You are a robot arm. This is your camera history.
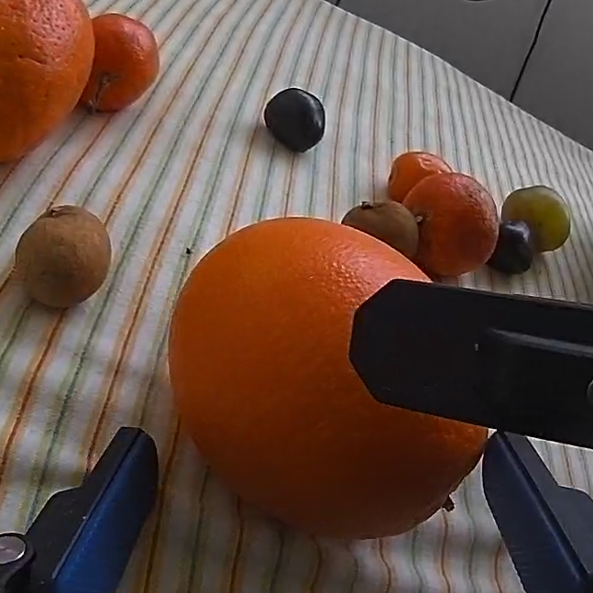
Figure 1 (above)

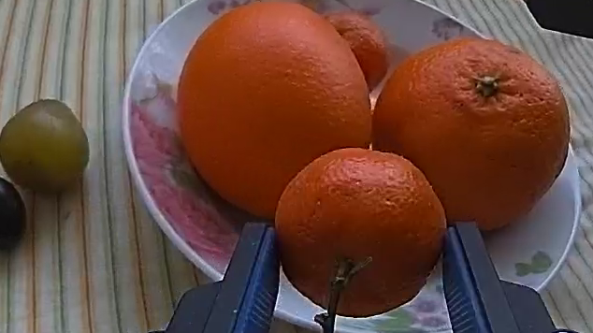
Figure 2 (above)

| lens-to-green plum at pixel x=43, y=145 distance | 6.8 in |
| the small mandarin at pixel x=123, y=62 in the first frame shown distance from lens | 7.1 in |
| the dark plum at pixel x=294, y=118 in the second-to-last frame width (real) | 1.0 in |
